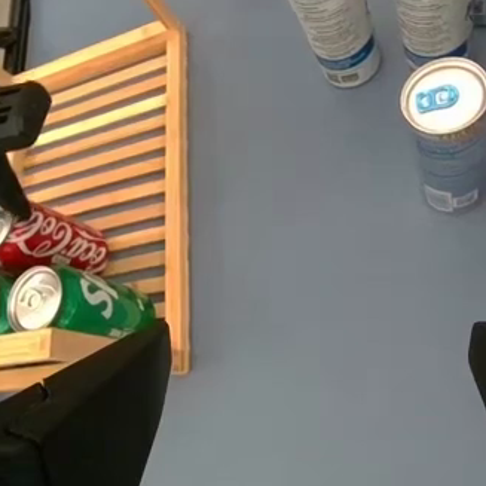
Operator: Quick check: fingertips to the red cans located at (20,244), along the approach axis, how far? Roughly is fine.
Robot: 11 inches
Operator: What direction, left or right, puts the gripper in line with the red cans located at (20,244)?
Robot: Left
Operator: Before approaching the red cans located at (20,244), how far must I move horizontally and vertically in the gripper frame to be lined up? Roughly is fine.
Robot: 9 inches left, 3 inches down
